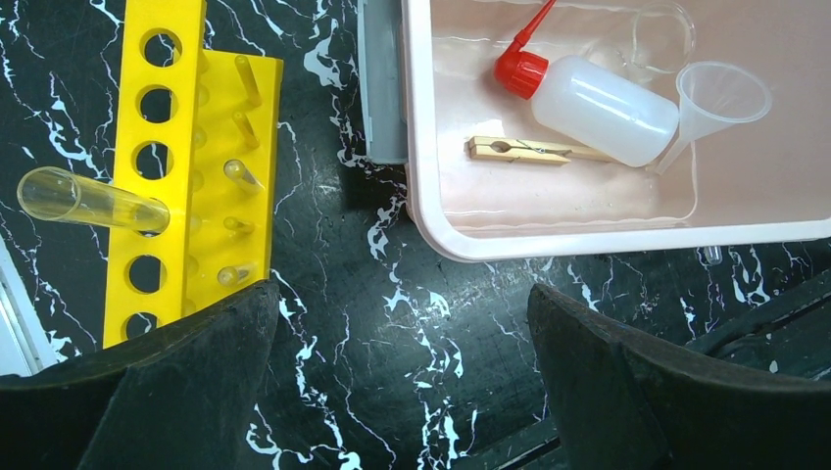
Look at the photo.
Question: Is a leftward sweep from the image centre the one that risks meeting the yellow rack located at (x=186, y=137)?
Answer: yes

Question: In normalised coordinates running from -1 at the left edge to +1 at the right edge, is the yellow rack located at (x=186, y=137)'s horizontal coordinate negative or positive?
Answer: negative

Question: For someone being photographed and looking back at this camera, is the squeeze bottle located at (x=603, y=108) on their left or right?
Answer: left

